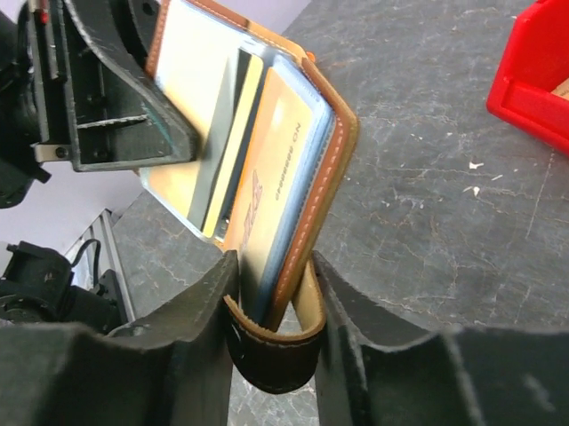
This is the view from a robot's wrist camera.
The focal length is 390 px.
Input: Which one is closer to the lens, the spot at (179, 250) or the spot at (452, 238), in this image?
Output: The spot at (452, 238)
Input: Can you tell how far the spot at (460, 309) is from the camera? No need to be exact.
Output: About 0.26 meters
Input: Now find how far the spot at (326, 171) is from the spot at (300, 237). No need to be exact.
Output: About 0.02 meters
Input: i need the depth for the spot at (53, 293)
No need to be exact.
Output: About 0.43 meters
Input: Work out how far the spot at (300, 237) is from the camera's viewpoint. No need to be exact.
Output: About 0.11 meters
